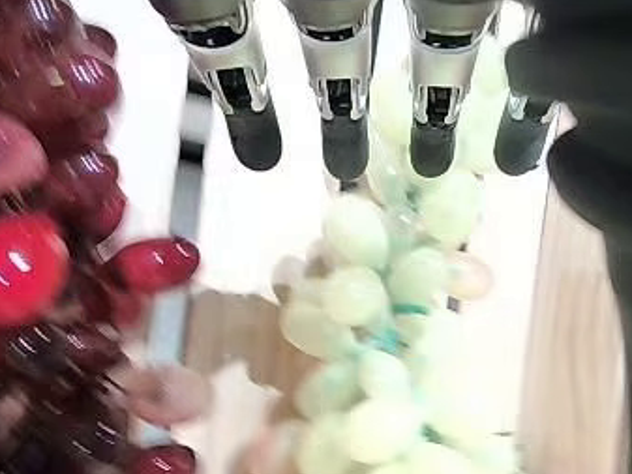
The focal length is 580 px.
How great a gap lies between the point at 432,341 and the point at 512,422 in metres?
0.131

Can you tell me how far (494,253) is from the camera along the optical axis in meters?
0.290

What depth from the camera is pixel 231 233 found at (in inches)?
8.64

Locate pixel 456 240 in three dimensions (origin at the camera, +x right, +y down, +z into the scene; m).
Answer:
(0.056, 0.002, 0.227)

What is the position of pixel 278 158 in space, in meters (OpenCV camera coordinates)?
(-0.010, -0.021, 0.170)

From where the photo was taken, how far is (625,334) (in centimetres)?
6.4

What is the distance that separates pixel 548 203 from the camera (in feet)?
0.988

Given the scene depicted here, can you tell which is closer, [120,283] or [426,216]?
[120,283]

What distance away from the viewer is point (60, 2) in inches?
6.11

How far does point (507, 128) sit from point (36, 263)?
11.8 centimetres

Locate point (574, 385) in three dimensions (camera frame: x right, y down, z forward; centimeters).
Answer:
(13.9, 7.9, 29.4)

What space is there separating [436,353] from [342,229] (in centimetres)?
5.8

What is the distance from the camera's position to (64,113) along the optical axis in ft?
0.489

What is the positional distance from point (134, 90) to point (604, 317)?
0.243m

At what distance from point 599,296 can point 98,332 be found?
0.804ft

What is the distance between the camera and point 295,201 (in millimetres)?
230

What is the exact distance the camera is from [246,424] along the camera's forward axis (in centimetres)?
21.6

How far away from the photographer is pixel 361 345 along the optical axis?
0.205 metres

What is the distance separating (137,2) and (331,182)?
0.087m
